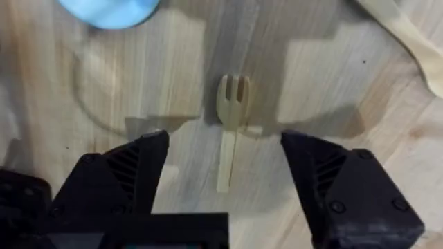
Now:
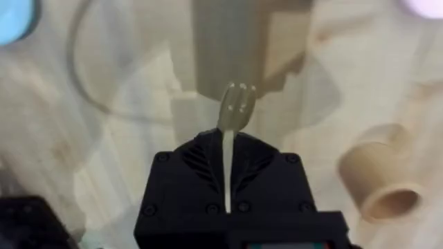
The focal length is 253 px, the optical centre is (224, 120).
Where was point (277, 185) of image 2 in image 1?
on the gripper
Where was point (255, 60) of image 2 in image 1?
[343, 132]
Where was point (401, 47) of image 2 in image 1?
out of view
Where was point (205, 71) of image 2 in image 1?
[289, 124]
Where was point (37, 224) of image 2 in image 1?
[30, 210]
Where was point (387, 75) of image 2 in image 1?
out of view
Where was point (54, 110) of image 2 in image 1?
[114, 105]
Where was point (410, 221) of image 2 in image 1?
out of view
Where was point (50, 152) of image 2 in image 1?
[85, 143]
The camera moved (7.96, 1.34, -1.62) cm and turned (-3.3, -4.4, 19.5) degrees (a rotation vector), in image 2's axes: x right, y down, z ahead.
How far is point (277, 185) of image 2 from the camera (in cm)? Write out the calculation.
Same point in image 1: it moves with the camera, so can't triangulate
Estimated depth: about 12.3 cm
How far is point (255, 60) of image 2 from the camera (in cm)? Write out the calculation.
Same point in image 1: (343, 132)
Lens distortion: small
Corrected for the turn = (343, 132) rotated by (3.3, 4.4, -19.5) degrees = (362, 72)
Shift in x = 362 - 255 = 107 px
Pixels from centre = 362 - 224 = 138 px
Depth = (focal length * move right - pixels from centre * move ahead) / shift = (253 * 7.96 - 138 * (-1.62)) / 107 = (2013.88 - (-223.56)) / 107 = 2237.44 / 107 = 20.9 cm
